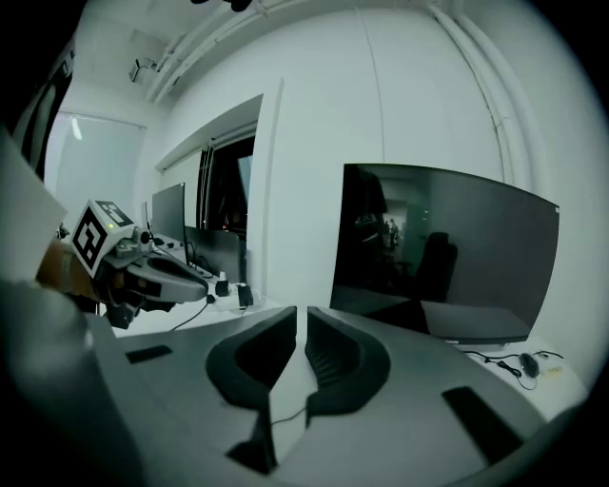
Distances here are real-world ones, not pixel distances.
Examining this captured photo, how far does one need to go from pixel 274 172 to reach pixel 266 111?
345 millimetres

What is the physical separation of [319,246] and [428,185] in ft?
1.30

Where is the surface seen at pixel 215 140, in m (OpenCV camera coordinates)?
(-0.773, -0.853, 0.976)

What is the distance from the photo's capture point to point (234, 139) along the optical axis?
0.94 m

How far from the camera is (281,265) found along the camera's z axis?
622 millimetres

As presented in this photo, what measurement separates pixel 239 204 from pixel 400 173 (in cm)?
117.4

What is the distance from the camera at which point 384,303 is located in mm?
271

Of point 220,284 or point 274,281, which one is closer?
point 220,284

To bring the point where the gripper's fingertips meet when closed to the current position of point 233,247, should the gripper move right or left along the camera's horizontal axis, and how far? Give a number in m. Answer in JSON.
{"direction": "left", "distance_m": 0.309}

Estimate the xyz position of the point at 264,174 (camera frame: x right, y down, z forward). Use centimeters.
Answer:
(-18.3, -28.8, 59.5)

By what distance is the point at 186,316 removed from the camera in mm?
377

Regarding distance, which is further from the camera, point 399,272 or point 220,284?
point 220,284

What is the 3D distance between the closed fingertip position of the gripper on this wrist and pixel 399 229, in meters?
0.25

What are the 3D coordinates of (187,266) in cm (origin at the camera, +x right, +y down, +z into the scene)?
(-18.3, 4.3, 18.6)

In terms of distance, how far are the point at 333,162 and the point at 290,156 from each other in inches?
7.42

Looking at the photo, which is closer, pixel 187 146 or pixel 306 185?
pixel 306 185

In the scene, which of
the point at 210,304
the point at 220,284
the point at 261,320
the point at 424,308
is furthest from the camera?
the point at 220,284

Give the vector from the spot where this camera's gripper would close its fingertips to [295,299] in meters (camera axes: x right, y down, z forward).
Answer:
(-0.037, 0.212, 0.501)

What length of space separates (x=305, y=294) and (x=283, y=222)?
1.050 feet

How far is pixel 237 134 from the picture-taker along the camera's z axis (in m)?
0.89

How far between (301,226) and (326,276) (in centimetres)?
21.8

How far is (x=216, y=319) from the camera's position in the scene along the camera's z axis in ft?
1.33

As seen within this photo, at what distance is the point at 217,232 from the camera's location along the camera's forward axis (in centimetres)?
63.9

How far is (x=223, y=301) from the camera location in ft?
1.54

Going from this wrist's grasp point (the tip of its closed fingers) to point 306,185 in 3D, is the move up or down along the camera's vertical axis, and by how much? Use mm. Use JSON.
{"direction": "up", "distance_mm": 265}

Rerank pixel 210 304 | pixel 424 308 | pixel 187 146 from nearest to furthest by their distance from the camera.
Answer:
1. pixel 424 308
2. pixel 210 304
3. pixel 187 146

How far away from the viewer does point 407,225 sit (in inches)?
9.48
